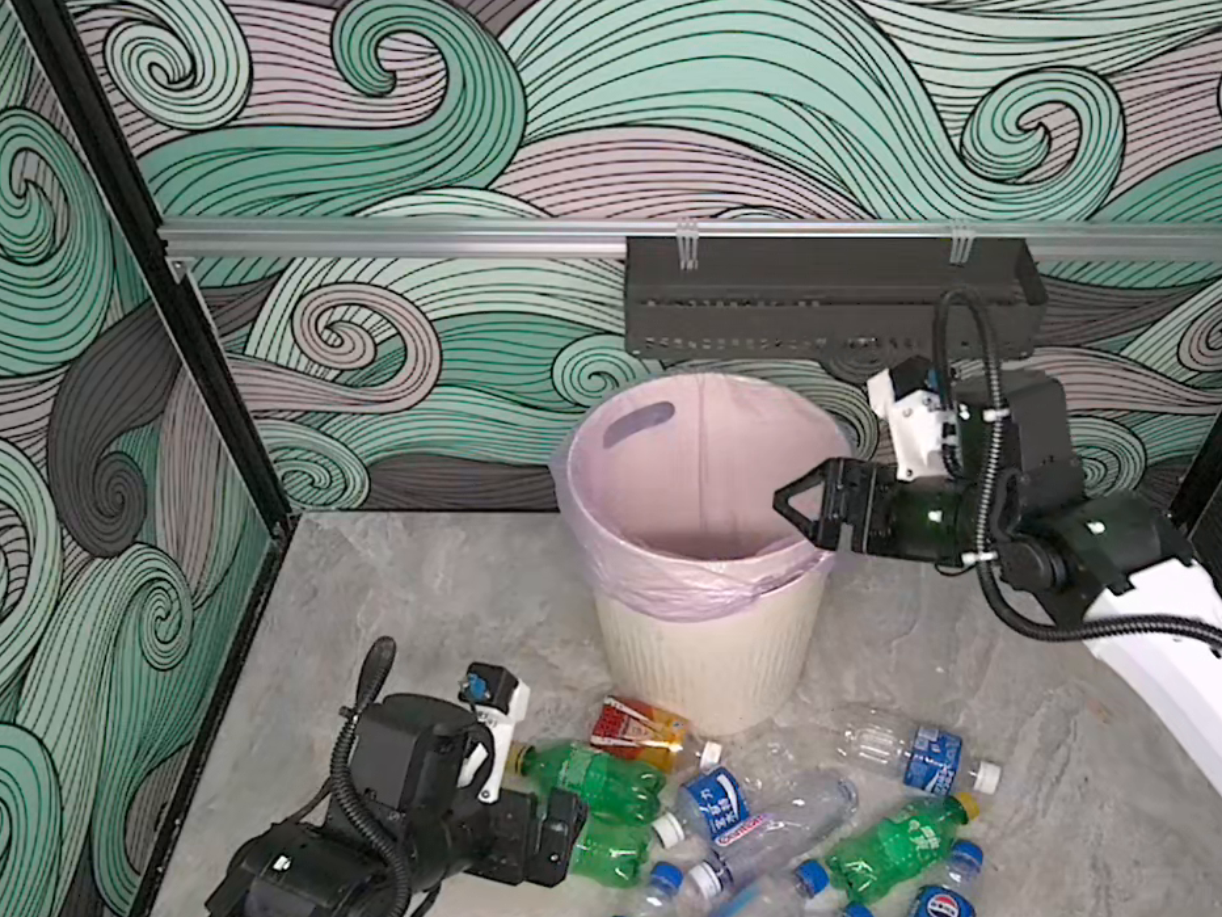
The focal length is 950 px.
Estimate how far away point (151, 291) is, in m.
0.994
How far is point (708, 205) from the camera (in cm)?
96.3
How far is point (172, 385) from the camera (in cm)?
104.3
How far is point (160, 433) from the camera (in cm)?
101.9
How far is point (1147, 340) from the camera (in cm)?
108.7
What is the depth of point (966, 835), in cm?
93.3
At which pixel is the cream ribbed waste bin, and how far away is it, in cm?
(750, 673), 93.1 cm
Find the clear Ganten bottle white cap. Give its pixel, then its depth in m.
(767, 808), 0.923 m
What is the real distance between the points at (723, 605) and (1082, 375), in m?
0.592
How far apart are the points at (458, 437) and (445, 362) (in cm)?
11.1
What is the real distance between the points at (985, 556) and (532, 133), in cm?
62.4
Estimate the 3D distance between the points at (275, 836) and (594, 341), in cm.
71.0
